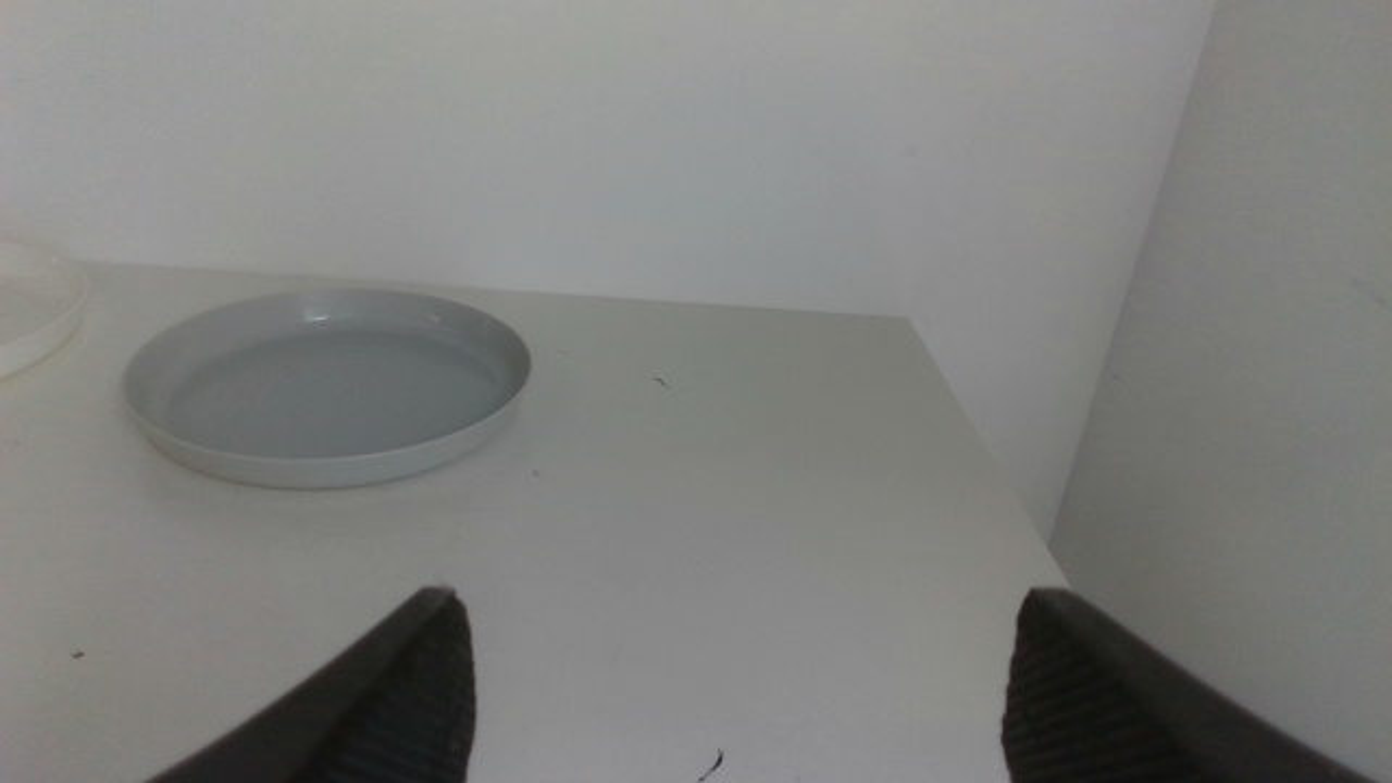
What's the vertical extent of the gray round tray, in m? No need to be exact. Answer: 0.02 m.
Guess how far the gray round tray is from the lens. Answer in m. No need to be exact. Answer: 0.50 m.
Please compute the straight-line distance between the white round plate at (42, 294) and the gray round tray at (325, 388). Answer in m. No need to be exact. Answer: 0.20 m.
